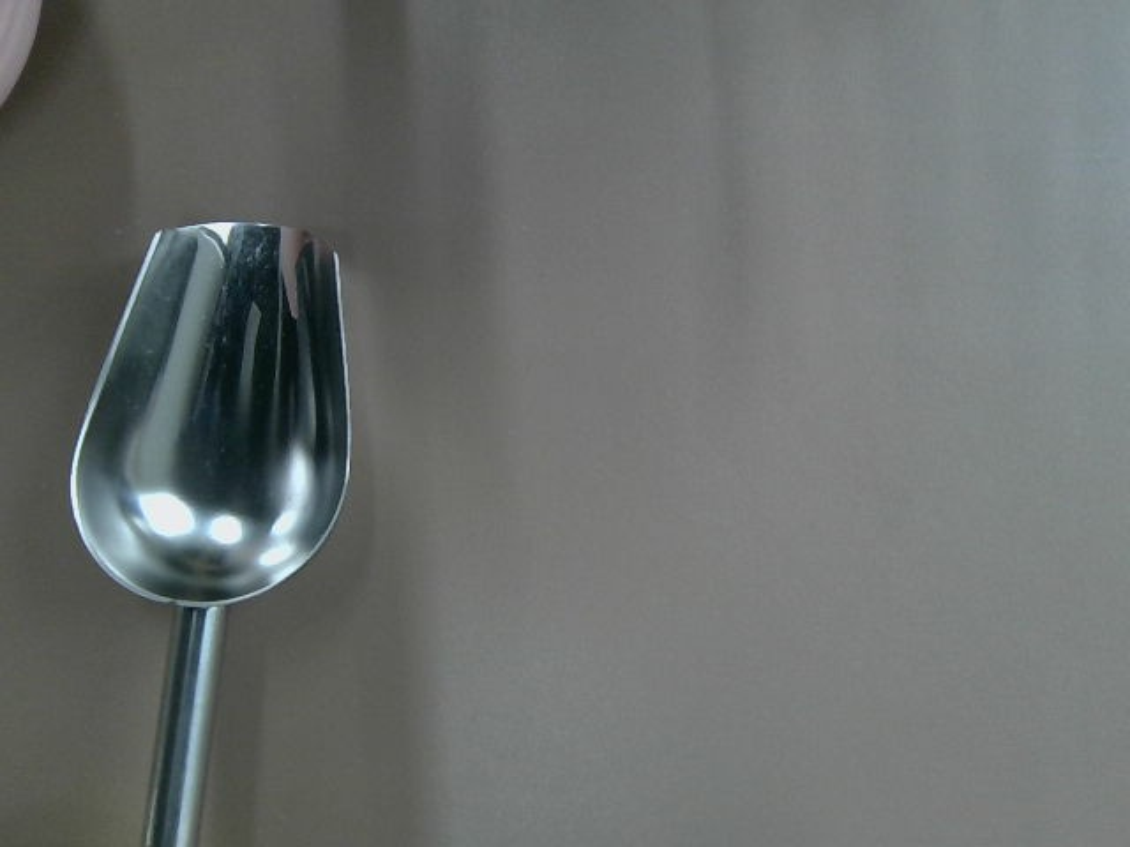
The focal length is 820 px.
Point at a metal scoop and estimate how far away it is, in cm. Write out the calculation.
Position in the image: (212, 424)
Opposite edges: (69, 484), (300, 566)
Apparent size = sqrt((300 - 69)^2 + (566 - 484)^2) = 245 px
Actual size ≈ 8.4 cm
Depth = focal length * actual size / apparent size = 820 * 8.4 / 245 = 28.1 cm
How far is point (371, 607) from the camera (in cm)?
33.3
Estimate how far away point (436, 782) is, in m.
0.34
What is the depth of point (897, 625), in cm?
33.8
